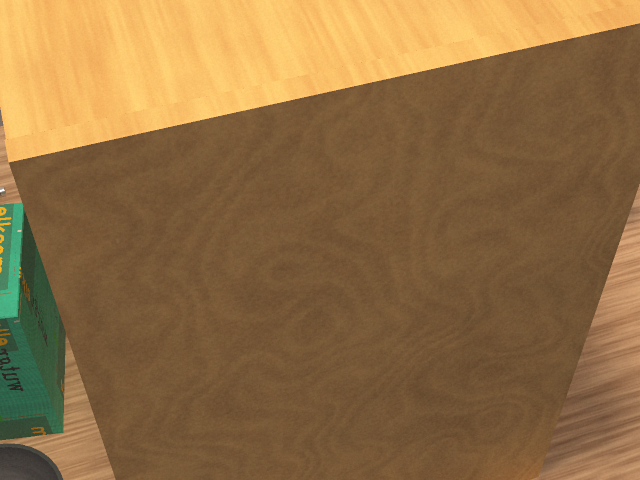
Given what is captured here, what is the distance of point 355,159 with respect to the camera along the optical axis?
43.5 centimetres

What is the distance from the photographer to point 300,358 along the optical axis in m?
0.537

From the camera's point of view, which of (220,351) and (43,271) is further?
(43,271)

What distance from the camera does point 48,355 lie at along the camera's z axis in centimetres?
75.8

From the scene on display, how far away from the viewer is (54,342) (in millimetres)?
787

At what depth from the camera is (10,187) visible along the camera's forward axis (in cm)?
94.9

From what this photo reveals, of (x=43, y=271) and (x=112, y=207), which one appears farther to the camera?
(x=43, y=271)

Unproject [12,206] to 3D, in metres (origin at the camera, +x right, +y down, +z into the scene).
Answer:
(-0.218, -0.024, 0.728)

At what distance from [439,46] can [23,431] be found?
0.501 metres

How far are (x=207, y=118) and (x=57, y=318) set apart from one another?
0.464 m

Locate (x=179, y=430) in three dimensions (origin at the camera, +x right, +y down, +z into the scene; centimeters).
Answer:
(-7.6, 10.3, 55.3)

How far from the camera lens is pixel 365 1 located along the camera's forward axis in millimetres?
438

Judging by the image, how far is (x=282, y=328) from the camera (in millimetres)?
512

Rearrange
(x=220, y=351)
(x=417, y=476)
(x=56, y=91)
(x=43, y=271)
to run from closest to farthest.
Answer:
(x=56, y=91) → (x=220, y=351) → (x=417, y=476) → (x=43, y=271)

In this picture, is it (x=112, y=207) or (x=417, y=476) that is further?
(x=417, y=476)

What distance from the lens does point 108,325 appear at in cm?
46.6

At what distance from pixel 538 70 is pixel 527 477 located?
1.347ft

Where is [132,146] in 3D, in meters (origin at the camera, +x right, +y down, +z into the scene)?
(-0.071, -0.036, 0.390)

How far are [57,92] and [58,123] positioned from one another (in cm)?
1.8

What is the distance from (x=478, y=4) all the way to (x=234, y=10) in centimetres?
10.4

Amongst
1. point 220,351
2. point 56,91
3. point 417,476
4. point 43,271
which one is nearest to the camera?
point 56,91

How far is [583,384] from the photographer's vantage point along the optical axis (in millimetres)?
810

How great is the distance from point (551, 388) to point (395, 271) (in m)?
0.203
